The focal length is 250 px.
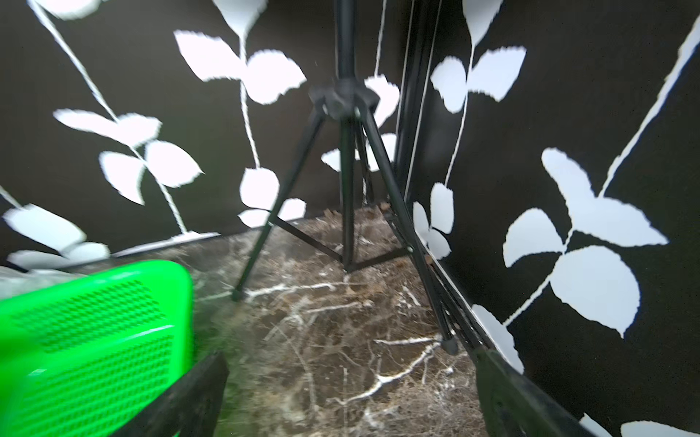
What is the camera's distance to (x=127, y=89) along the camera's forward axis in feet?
1.136

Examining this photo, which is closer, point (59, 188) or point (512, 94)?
point (512, 94)

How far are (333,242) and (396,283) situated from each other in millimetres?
142

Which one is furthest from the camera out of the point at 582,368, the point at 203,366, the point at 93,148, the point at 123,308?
the point at 93,148

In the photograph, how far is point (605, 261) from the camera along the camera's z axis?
0.760 feet

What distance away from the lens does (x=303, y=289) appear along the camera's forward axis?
40.6 centimetres

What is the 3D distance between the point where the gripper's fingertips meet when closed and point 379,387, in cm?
25.5

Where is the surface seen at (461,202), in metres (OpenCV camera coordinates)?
(0.192, -0.035, 0.410)

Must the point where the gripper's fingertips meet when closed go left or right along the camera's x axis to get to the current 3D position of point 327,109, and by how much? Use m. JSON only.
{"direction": "left", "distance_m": 0.022}

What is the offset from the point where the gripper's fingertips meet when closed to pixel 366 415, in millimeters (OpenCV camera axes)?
(18, 157, 191)

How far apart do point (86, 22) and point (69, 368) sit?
40.7cm

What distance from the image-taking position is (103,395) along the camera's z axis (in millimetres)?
296

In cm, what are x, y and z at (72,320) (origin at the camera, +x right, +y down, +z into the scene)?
(-34.4, 11.2, 30.6)

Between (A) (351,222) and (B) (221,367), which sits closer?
(B) (221,367)

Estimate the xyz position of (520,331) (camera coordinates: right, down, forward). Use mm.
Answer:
(243, 139, 340)

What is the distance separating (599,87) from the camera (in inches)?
8.34

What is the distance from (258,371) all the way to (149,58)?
1.376 ft

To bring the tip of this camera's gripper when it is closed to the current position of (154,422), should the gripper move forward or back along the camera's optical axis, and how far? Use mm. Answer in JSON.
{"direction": "back", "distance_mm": 37}

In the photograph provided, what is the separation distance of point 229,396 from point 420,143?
0.489m

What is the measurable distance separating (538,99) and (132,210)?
2.084 feet

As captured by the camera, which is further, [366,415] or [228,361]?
[228,361]

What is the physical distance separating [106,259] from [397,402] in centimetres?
57.7

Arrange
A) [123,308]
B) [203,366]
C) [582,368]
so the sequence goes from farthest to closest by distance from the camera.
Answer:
1. [123,308]
2. [582,368]
3. [203,366]

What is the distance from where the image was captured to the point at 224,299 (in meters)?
0.393

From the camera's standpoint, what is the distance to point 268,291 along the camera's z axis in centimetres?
40.3

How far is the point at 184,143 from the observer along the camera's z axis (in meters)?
0.409

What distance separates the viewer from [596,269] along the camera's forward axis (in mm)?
240
